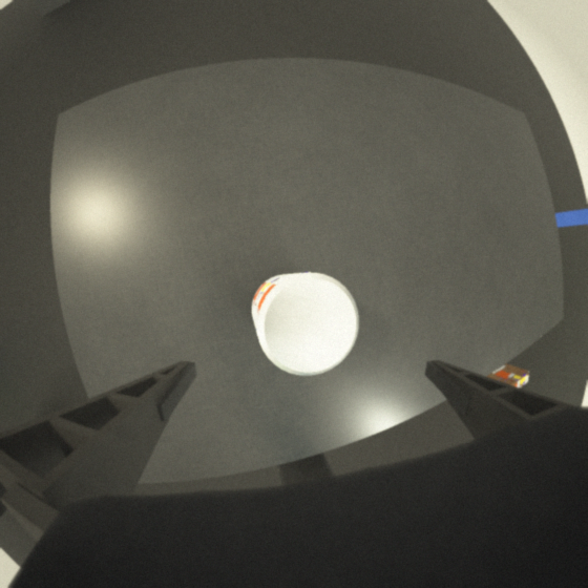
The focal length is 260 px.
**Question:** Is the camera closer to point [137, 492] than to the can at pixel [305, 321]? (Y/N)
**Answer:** N

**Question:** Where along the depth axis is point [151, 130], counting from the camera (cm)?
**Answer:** 24.3 cm

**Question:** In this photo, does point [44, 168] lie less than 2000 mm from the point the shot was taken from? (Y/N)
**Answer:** Y

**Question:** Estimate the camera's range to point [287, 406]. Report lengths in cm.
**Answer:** 29.4 cm

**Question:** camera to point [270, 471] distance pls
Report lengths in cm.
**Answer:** 114.6 cm

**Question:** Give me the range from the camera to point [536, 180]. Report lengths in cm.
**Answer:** 38.2 cm

